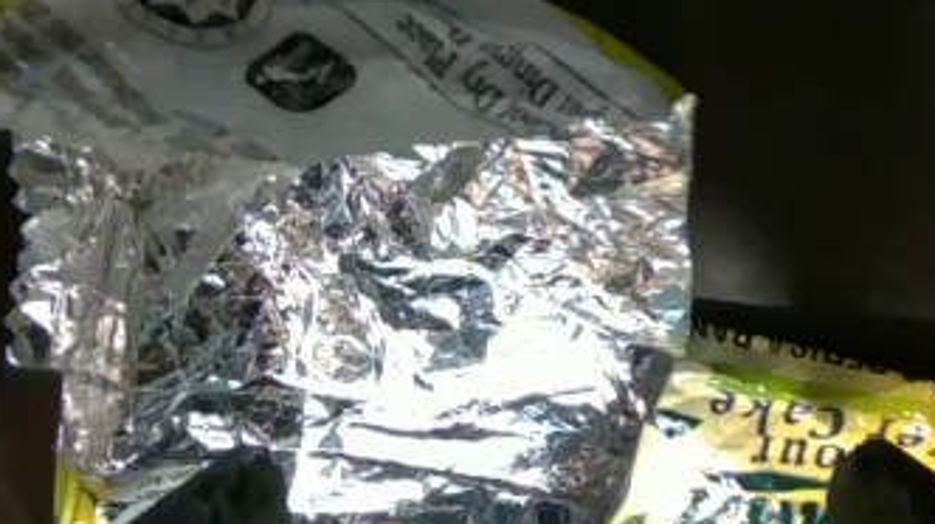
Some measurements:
The gripper needs to line up with the foil wrapper near (398, 316); what side-to-side move does that take in cm? Return JSON. Positive means right.
Answer: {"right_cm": -1.5}
how much further forward from the gripper tips to the foil wrapper near (398, 316)
Use cm. Return JSON.
Answer: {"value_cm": 0.8}
My hand camera: how far up or down to the foil wrapper near (398, 316) from my aim in cm? Return JSON. Count up as positive.
Answer: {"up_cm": 1.7}
